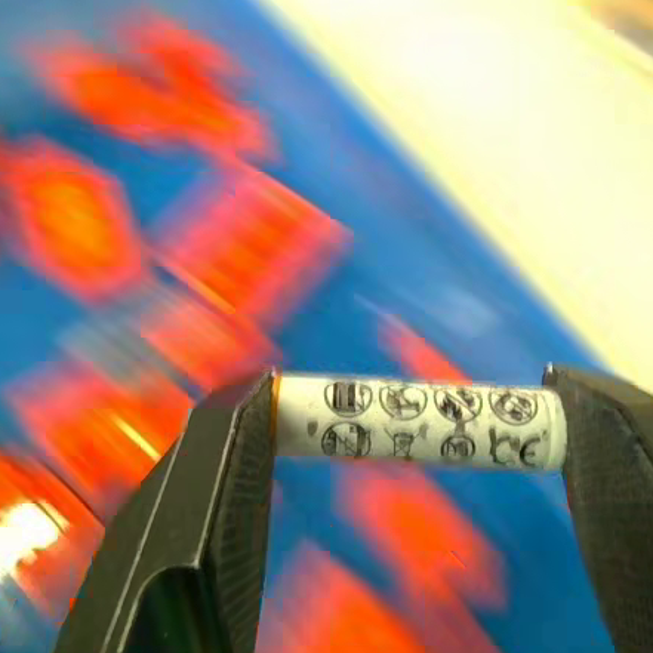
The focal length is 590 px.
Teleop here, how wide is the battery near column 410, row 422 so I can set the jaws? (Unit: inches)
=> approximately 0.5 inches
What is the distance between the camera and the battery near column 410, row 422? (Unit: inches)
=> approximately 3.6 inches
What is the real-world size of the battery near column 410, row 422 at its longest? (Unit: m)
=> approximately 0.046 metres
